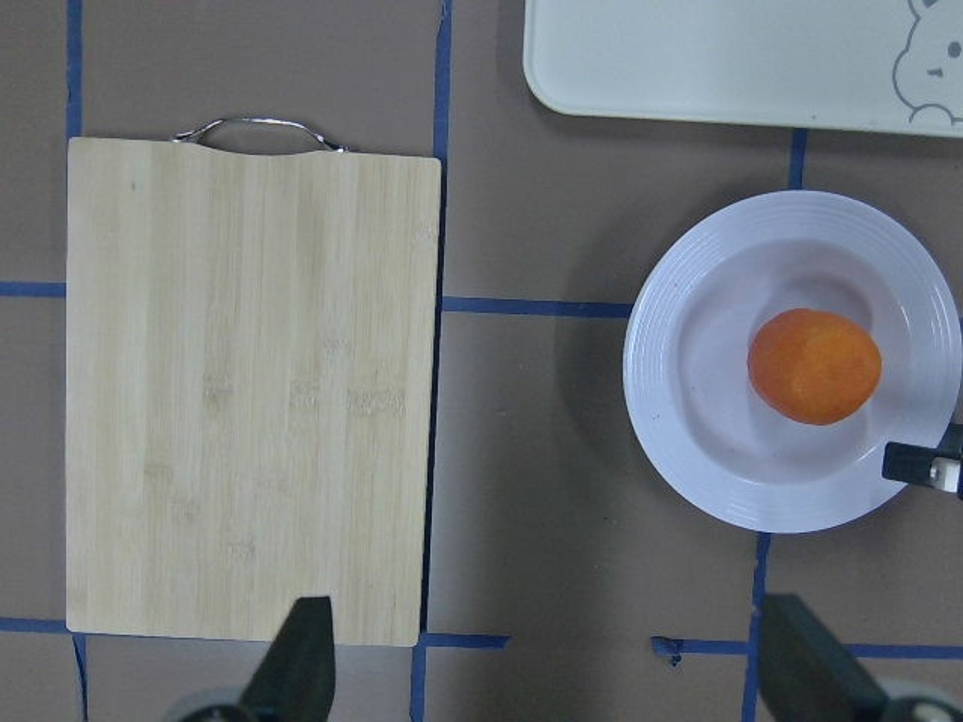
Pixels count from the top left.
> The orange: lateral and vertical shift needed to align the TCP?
Right by 179 mm and up by 30 mm
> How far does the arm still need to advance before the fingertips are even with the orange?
256 mm
